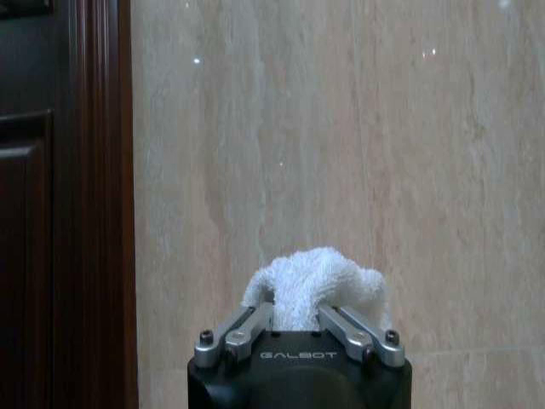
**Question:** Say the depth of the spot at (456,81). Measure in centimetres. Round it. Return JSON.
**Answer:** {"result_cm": 37}

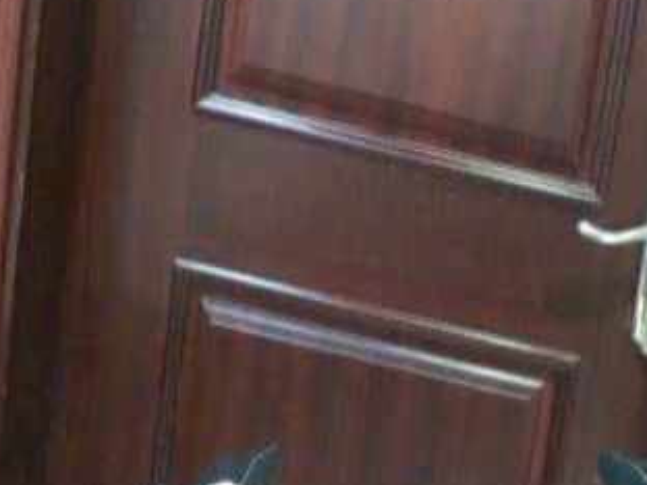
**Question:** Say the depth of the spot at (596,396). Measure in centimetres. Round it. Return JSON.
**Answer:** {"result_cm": 70}

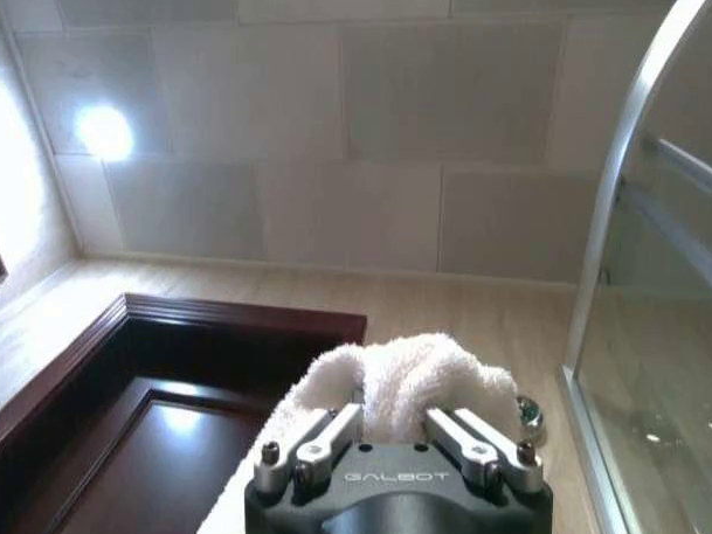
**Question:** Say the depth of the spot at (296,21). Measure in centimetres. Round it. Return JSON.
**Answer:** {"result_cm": 106}

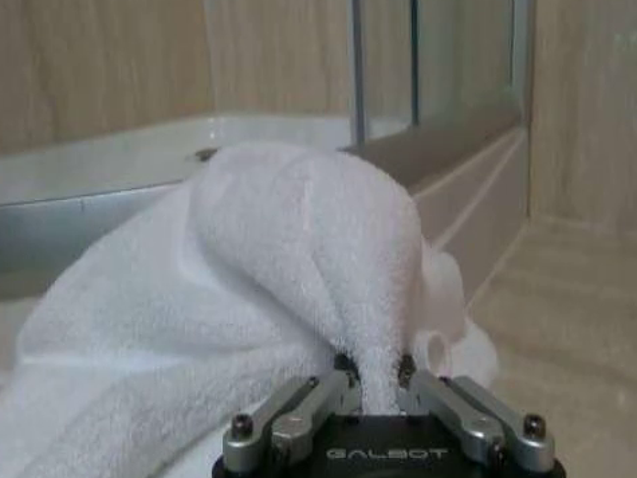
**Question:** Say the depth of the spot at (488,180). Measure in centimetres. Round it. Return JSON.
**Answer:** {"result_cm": 58}

